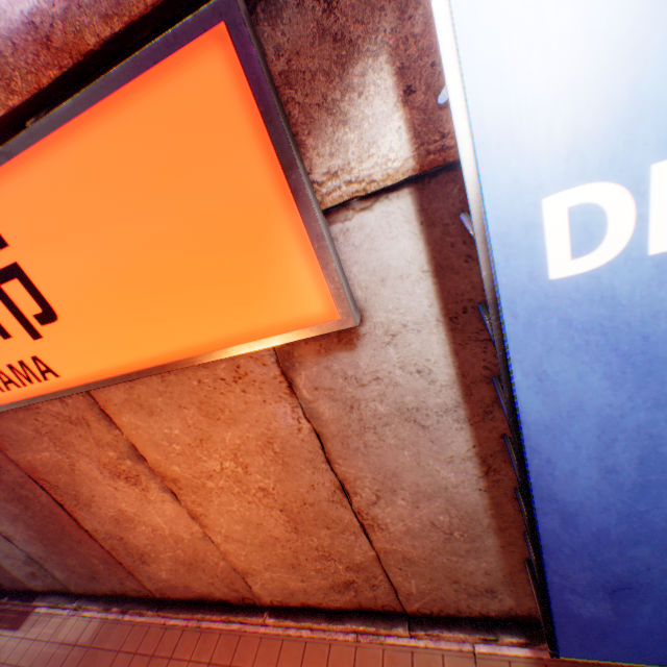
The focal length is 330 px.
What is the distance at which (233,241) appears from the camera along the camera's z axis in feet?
6.42

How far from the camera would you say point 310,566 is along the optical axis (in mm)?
3926

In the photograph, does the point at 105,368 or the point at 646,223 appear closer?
the point at 646,223

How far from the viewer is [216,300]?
218cm

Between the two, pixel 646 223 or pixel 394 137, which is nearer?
pixel 646 223

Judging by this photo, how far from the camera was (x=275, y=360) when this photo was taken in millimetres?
2537

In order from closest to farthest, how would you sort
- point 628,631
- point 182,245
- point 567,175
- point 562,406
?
point 567,175
point 562,406
point 182,245
point 628,631

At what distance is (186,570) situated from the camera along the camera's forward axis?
15.3 ft

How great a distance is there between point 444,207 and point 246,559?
451 centimetres

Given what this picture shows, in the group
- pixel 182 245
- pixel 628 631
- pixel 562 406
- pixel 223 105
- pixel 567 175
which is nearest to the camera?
pixel 567 175

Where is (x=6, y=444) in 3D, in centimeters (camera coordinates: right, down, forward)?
(-383, 130, 391)

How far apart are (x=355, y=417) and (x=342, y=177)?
5.67ft

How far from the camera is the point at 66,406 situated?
3.31 meters

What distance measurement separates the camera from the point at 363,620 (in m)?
4.18

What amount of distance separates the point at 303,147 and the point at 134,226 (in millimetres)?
1142

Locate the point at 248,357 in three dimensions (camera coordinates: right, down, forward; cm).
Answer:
(-66, 19, 258)

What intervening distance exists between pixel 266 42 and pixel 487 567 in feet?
14.5

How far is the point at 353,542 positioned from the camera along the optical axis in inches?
138

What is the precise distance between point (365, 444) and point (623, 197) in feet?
7.46

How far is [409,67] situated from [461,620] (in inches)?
205

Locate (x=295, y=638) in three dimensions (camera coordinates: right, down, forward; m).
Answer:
(-0.50, 4.03, 4.41)

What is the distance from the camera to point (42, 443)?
3756 mm

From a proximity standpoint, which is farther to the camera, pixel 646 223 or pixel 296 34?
pixel 296 34
